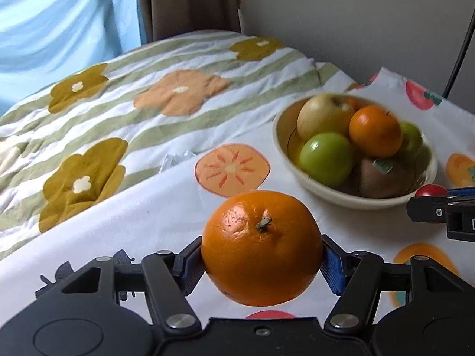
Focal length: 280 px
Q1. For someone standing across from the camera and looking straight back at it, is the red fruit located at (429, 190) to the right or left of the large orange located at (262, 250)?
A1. Left

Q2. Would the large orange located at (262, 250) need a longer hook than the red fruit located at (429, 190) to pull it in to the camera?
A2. No

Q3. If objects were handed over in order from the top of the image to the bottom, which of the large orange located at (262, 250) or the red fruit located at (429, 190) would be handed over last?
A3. The large orange

